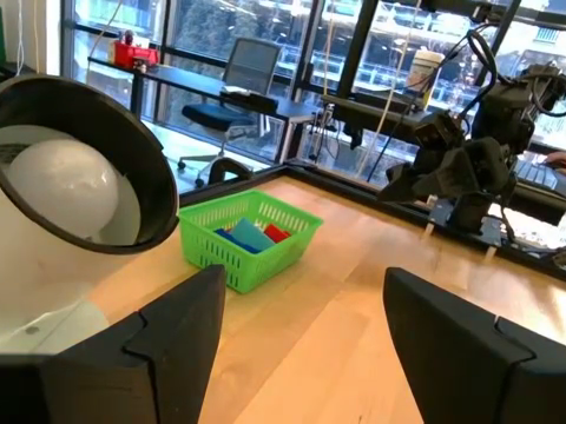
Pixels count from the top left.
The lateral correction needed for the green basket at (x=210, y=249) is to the left.
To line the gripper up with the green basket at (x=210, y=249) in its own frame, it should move 0.07 m to the left and 0.11 m down.
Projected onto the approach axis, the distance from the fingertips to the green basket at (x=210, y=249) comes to 0.26 m.
